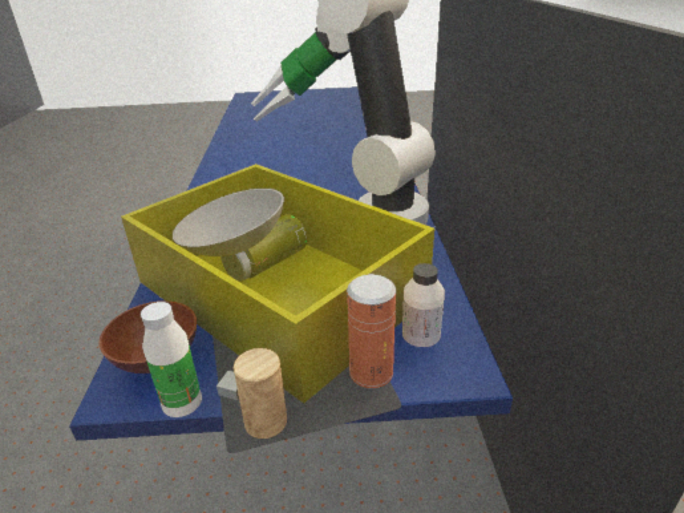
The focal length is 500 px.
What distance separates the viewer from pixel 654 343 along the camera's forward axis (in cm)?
69.6

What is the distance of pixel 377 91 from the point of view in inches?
31.75

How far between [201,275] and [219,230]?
181 millimetres

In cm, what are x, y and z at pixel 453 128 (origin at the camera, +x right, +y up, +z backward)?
(36.8, 42.5, -164.3)

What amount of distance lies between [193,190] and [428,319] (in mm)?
435

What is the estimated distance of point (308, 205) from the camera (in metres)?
0.82

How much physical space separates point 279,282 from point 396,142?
303 millimetres

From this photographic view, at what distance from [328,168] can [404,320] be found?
2.017ft

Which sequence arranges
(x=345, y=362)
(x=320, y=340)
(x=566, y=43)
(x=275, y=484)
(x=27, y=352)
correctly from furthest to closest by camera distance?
1. (x=27, y=352)
2. (x=275, y=484)
3. (x=566, y=43)
4. (x=345, y=362)
5. (x=320, y=340)

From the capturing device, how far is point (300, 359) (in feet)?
1.78

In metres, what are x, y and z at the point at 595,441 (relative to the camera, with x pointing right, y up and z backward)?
(0.437, -0.320, -0.869)

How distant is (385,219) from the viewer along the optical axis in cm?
71.8

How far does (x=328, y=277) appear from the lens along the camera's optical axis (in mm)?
789

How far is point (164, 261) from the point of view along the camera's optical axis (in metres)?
0.69

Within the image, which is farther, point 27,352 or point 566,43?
point 27,352

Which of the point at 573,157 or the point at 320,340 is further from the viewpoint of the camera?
the point at 573,157

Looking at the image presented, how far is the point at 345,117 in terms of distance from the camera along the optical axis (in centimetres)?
151.8
